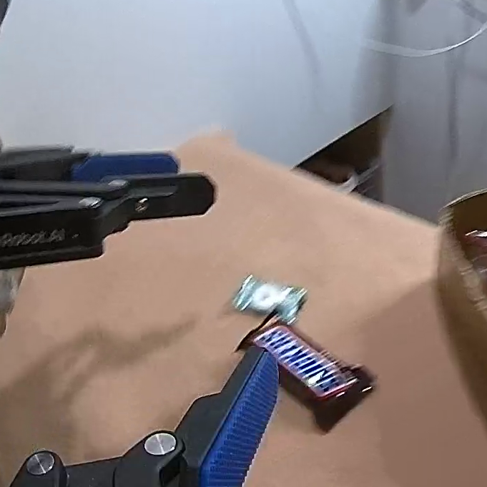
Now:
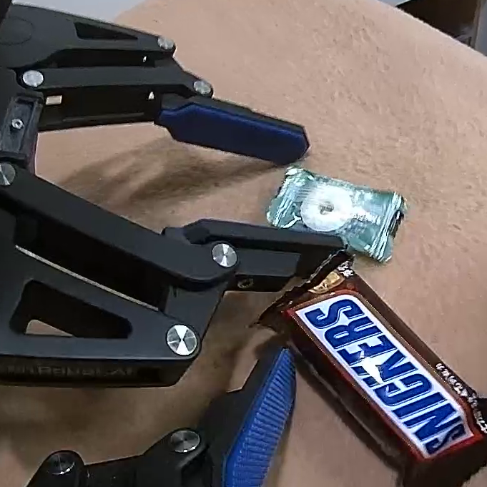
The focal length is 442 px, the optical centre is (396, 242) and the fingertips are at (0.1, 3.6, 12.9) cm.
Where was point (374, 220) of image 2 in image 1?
[291, 302]
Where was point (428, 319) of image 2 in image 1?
[319, 336]
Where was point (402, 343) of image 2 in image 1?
[305, 345]
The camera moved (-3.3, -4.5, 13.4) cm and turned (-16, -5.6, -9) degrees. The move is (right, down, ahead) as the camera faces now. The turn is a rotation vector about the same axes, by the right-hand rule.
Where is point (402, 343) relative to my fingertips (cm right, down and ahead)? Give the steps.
Same point in image 1: (305, 345)
Lens distortion: small
Without the rotation = (305, 345) rotated by (16, 5.6, 9) degrees = (346, 208)
Disparity in y = 208 - 343 = -135 px
Pixels from centre = 208 - 242 = -34 px
Depth = (focal length × move down - pixels from centre × move ahead) / disparity = (442 × (-4.5) - (-34) × 13.4) / (-135) = (-1989 - (-455.6)) / (-135) = -1533.4 / (-135) = 11.4 cm
Right of the camera = (x - centre x) × depth / focal length = (402 - 396) × 11.4 / 442 = 0.2 cm
Down from the camera = (y - centre y) × depth / focal length = (343 - 242) × 11.4 / 442 = 2.6 cm
From the fingertips = (right, down, depth) - fingertips = (0.2, 2.6, 11.4) - (0.1, 3.6, 12.9) = (0.1, -1.0, -1.5) cm
Is that point where the fingertips would close? maybe
